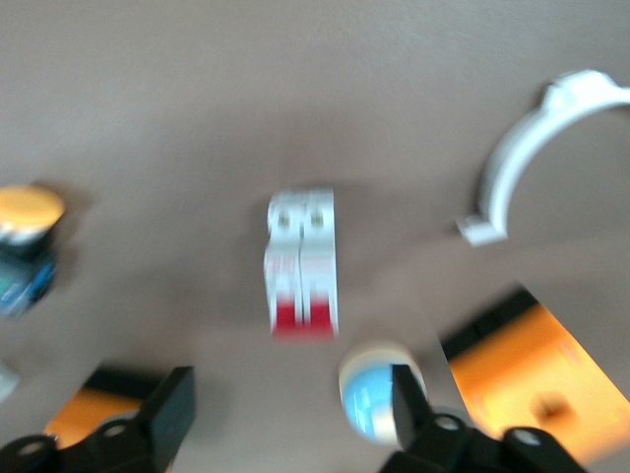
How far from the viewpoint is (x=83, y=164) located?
0.243 m

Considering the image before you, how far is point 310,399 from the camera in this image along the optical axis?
30.9 centimetres

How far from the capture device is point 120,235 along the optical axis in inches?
10.29

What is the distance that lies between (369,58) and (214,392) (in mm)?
273

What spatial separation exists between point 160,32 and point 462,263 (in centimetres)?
23.3

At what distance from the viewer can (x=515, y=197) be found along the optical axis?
0.238m

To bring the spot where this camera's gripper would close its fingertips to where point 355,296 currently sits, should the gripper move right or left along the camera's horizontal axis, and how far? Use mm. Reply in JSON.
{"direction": "right", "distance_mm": 38}

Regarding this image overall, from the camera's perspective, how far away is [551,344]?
215 mm

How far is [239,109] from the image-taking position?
22.6 cm

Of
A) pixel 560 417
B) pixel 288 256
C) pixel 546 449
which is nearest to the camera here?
pixel 546 449

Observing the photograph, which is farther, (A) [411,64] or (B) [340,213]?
(B) [340,213]

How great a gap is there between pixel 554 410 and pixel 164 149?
282 mm

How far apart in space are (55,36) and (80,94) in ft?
0.102

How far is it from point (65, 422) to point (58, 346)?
0.226ft

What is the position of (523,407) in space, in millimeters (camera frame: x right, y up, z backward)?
(120, -99, -221)

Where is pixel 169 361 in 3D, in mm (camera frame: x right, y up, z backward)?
(-117, -98, -301)

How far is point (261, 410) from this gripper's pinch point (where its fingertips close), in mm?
178

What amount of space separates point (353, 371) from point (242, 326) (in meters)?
0.089

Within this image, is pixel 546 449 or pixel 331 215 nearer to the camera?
pixel 546 449

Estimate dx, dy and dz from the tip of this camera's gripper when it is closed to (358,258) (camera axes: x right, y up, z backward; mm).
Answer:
(39, 46, -96)

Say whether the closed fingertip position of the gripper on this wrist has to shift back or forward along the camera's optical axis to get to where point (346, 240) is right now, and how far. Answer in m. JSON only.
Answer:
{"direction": "forward", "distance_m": 0.092}

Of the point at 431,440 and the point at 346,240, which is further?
the point at 346,240

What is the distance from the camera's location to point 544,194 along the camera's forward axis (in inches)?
9.33

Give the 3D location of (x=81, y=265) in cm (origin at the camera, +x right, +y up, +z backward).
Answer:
(-17.0, -2.0, -27.2)

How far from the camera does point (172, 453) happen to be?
0.129m

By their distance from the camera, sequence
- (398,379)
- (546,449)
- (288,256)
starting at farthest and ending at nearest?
(288,256)
(398,379)
(546,449)

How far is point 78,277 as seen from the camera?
276 mm
